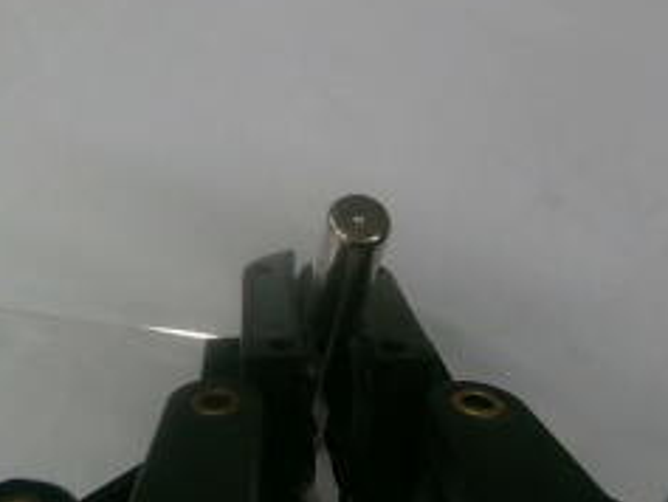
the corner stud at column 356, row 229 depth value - 0.076 metres
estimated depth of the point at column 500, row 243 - 0.146 metres
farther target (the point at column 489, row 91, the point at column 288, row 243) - the point at column 489, row 91
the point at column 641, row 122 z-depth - 0.171 metres
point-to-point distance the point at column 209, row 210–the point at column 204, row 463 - 0.091 metres
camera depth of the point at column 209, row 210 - 0.144 metres
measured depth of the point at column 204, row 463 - 0.060 metres
